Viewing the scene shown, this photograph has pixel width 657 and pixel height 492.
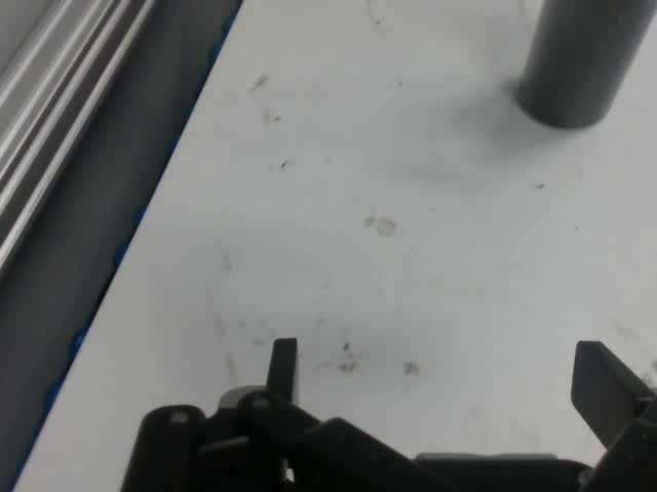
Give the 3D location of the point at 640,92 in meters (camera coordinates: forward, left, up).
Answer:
(0.443, -0.220, 0.109)

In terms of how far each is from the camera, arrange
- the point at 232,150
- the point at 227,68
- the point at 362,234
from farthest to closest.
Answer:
the point at 227,68
the point at 232,150
the point at 362,234

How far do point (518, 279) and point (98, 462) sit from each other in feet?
0.838

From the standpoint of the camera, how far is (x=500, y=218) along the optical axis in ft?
1.293

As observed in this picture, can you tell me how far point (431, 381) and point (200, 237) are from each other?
6.68 inches

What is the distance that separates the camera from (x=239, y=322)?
36.5 cm

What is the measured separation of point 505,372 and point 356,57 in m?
0.263

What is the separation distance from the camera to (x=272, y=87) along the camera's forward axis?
464 mm

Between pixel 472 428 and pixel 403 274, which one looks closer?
pixel 472 428

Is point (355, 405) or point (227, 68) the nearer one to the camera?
point (355, 405)

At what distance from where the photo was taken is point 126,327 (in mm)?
367

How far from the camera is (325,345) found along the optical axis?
354 mm

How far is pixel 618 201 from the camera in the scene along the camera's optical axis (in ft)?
1.300

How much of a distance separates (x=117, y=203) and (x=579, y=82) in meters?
0.337

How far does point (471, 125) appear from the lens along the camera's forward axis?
0.435 metres

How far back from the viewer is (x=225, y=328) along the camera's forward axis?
0.363m

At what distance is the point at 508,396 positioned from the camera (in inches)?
13.18

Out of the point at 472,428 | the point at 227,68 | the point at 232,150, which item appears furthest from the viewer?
the point at 227,68

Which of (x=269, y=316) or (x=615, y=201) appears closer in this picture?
(x=269, y=316)

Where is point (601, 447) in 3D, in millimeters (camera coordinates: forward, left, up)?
(320, -139, -103)

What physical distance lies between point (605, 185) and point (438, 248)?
11.9cm

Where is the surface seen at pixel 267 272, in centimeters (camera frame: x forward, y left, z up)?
(38.2, 3.8, -1.6)

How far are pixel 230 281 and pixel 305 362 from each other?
0.233 ft
